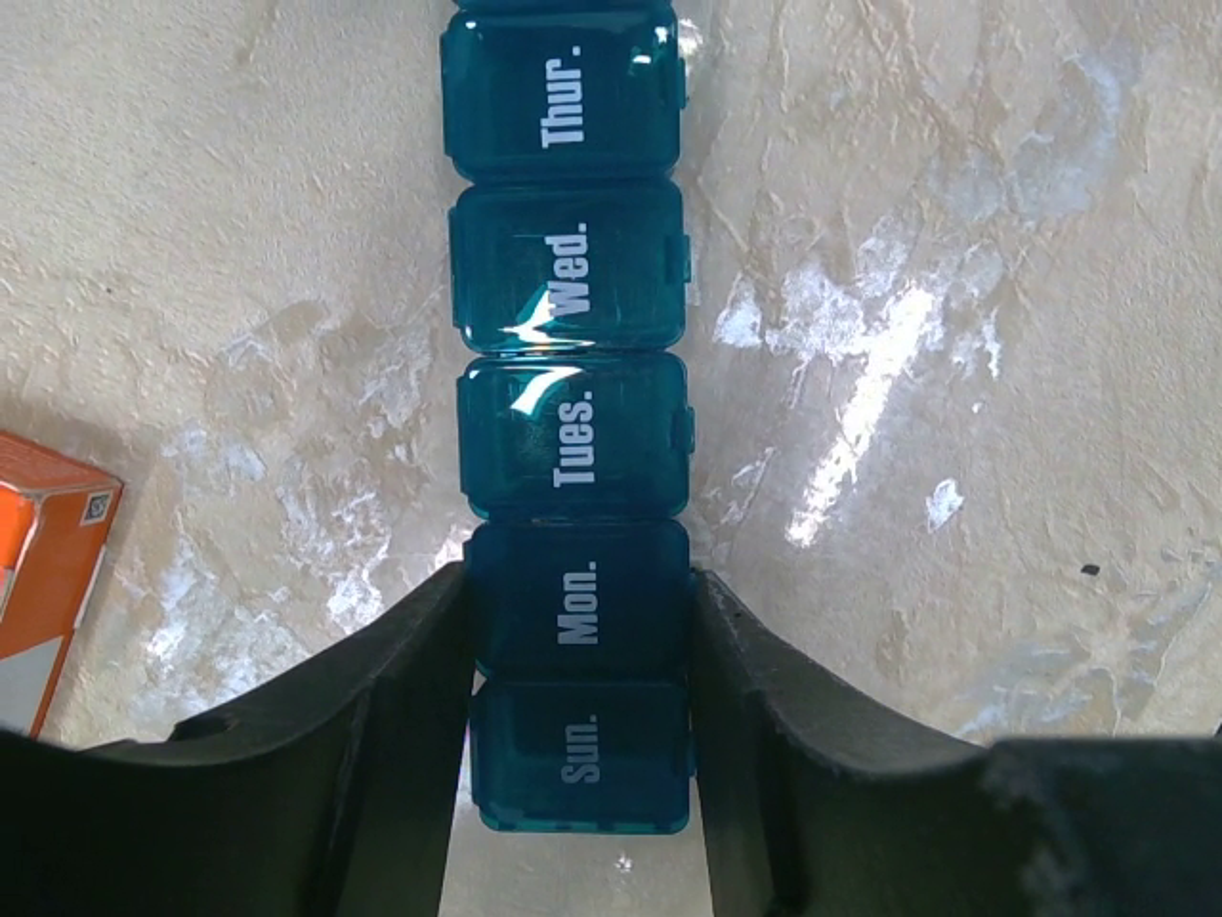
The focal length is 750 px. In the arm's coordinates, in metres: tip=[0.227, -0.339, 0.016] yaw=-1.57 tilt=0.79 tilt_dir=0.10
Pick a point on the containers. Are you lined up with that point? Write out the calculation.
Containers: at (569, 411)
Where the gripper would land if lowered straight down: (582, 587)
Error right in the picture ≈ 0.000 m
Error up in the picture ≈ 0.034 m
Picture right, in the arm's axes = (cos(yaw), sin(yaw)) = (cos(-1.57), sin(-1.57)) = (0.001, -1.000)
Picture up, in the arm's axes = (-sin(yaw), cos(yaw)) = (1.000, 0.001)
Move = error right × picture right + error up × picture up = 0.000 × (0.001, -1.000) + 0.034 × (1.000, 0.001) = (0.034, 0.000) m
Target = tip + move = (0.227, -0.339) + (0.034, 0.000) = (0.261, -0.339) m
Length of the move = √(0.034² + 0.000²) = 0.034 m
Lined up (within 0.02 m)? 0.034 ≥ 0.02, so no
